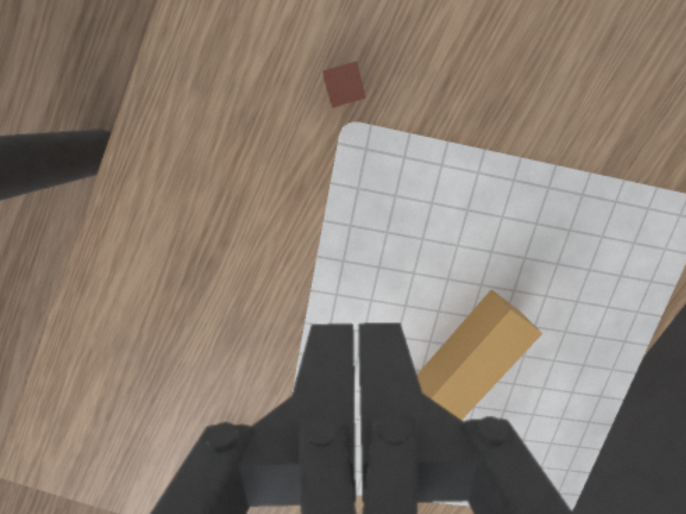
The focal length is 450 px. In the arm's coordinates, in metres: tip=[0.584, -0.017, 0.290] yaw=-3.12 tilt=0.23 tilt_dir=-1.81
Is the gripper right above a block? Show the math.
Block: pixel (344, 84)
Spot straight below the gripper: (332, 176)
Offset right in the image ≈ 0.010 m
Offset up in the image ≈ 0.067 m
Image right, in the arm's axes = (cos(yaw), sin(yaw)) = (cos(-3.12), sin(-3.12)) = (-1.000, -0.022)
Image up, in the arm's axes = (-sin(yaw), cos(yaw)) = (0.022, -1.000)
Move = offset right × image right + offset up × image up = 0.010 × (-1.000, -0.022) + 0.067 × (0.022, -1.000) = (-0.009, -0.067) m
Target = tip + move = (0.584, -0.017) + (-0.009, -0.067) = (0.575, -0.084) m
Distance to move = √((-0.009)² + (-0.067)²) = 0.068 m
Lined up (within 0.02 m)? 0.068 ≥ 0.02, so no
